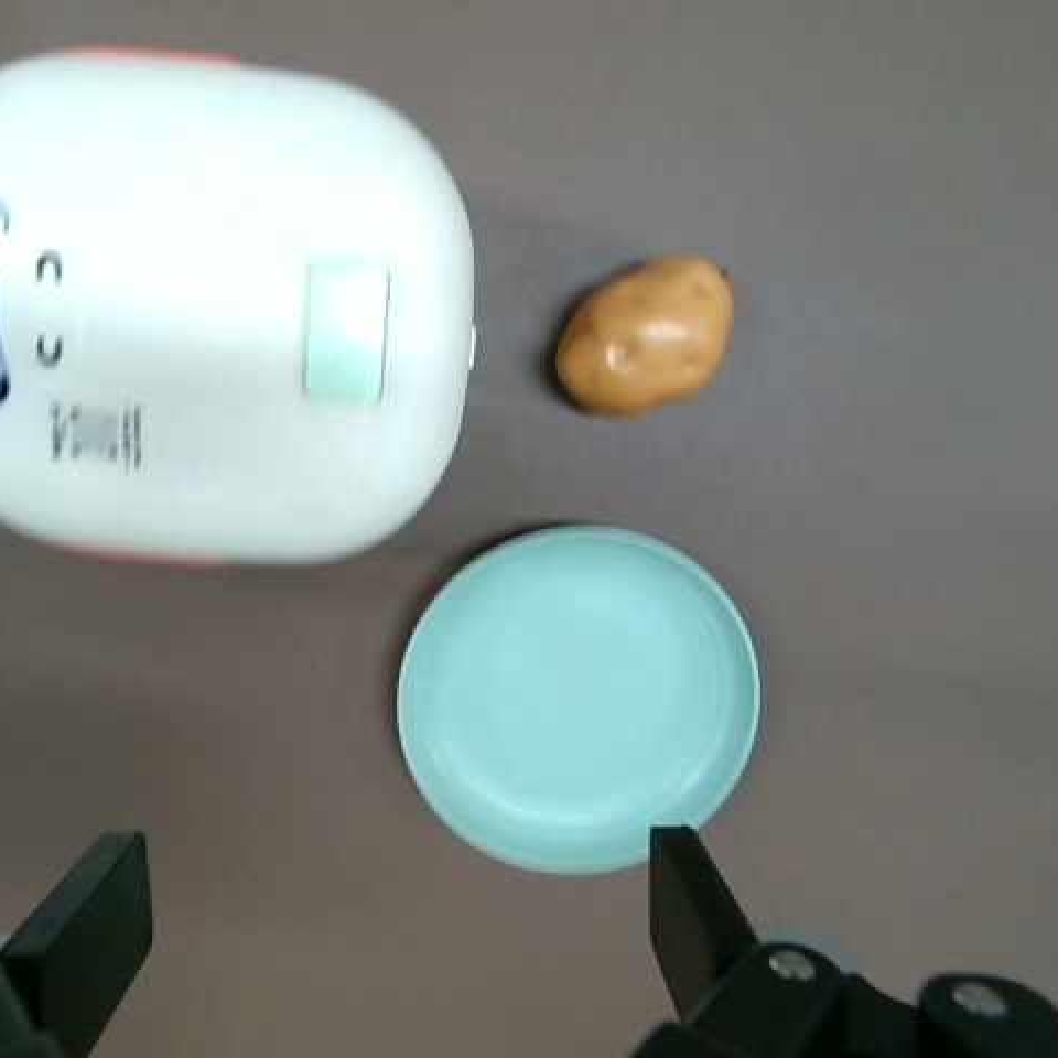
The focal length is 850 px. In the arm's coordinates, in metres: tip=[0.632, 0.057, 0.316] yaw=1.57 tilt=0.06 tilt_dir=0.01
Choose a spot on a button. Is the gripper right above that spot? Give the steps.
Button: at (342, 333)
Where the gripper would land: (446, 518)
Gap right in the picture ≈ -0.026 m
Gap up in the picture ≈ 0.092 m
Picture right, in the arm's axes = (cos(yaw), sin(yaw)) = (cos(1.57), sin(1.57)) = (0.001, 1.000)
Picture up, in the arm's axes = (-sin(yaw), cos(yaw)) = (-1.000, 0.001)
Move = gap right * picture right + gap up * picture up = -0.026 * (0.001, 1.000) + 0.092 * (-1.000, 0.001) = (-0.092, -0.026) m
New position = tip + move = (0.632, 0.057) + (-0.092, -0.026) = (0.540, 0.031) m
Length of the move = sqrt((-0.092)^2 + (-0.026)^2) = 0.096 m
Lined up (within 0.02 m)? 0.096 >= 0.02, so no
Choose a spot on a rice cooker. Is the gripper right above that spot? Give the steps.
Rice cooker: at (188, 311)
Where the gripper would land: (446, 518)
Gap right in the picture ≈ -0.074 m
Gap up in the picture ≈ 0.101 m
Picture right, in the arm's axes = (cos(yaw), sin(yaw)) = (cos(1.57), sin(1.57)) = (0.001, 1.000)
Picture up, in the arm's axes = (-sin(yaw), cos(yaw)) = (-1.000, 0.001)
Move = gap right * picture right + gap up * picture up = -0.074 * (0.001, 1.000) + 0.101 * (-1.000, 0.001) = (-0.101, -0.074) m
New position = tip + move = (0.632, 0.057) + (-0.101, -0.074) = (0.531, -0.017) m
Length of the move = sqrt((-0.101)^2 + (-0.074)^2) = 0.125 m
Lined up (within 0.02 m)? 0.125 >= 0.02, so no
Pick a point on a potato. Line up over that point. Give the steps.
Potato: at (646, 338)
Where the gripper would land: (446, 518)
Gap right in the picture ≈ 0.097 m
Gap up in the picture ≈ 0.092 m
Picture right, in the arm's axes = (cos(yaw), sin(yaw)) = (cos(1.57), sin(1.57)) = (0.001, 1.000)
Picture up, in the arm's axes = (-sin(yaw), cos(yaw)) = (-1.000, 0.001)
Move = gap right * picture right + gap up * picture up = 0.097 * (0.001, 1.000) + 0.092 * (-1.000, 0.001) = (-0.092, 0.097) m
New position = tip + move = (0.632, 0.057) + (-0.092, 0.097) = (0.540, 0.154) m
Length of the move = sqrt((-0.092)^2 + 0.097^2) = 0.134 m
Lined up before the move (within 0.02 m)? 0.134 >= 0.02, so no
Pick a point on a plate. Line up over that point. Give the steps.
Plate: at (578, 697)
Where the gripper would land: (446, 518)
Gap right in the picture ≈ 0.071 m
Gap up in the picture ≈ -0.104 m
Picture right, in the arm's axes = (cos(yaw), sin(yaw)) = (cos(1.57), sin(1.57)) = (0.001, 1.000)
Picture up, in the arm's axes = (-sin(yaw), cos(yaw)) = (-1.000, 0.001)
Move = gap right * picture right + gap up * picture up = 0.071 * (0.001, 1.000) + (-0.104) * (-1.000, 0.001) = (0.104, 0.071) m
New position = tip + move = (0.632, 0.057) + (0.104, 0.071) = (0.736, 0.128) m
Length of the move = sqrt(0.104^2 + 0.071^2) = 0.126 m
Lined up before the move (within 0.02 m)? 0.126 >= 0.02, so no
